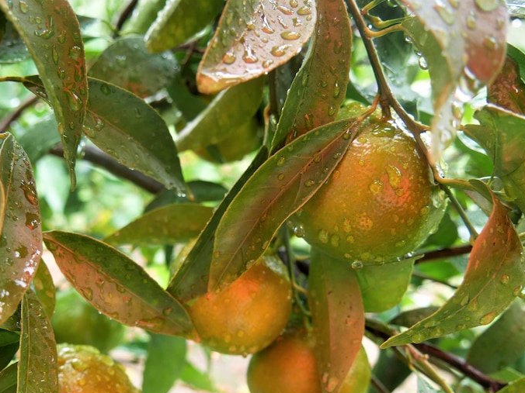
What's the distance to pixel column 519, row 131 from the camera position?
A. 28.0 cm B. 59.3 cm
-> A
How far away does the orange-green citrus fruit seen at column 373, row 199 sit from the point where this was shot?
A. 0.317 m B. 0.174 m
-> A
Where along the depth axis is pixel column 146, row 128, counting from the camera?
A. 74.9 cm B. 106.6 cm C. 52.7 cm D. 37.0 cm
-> D
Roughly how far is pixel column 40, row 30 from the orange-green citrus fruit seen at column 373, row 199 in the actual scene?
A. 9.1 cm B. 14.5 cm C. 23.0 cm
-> B
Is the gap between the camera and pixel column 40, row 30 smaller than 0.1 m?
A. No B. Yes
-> A
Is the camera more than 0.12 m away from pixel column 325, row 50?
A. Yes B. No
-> A
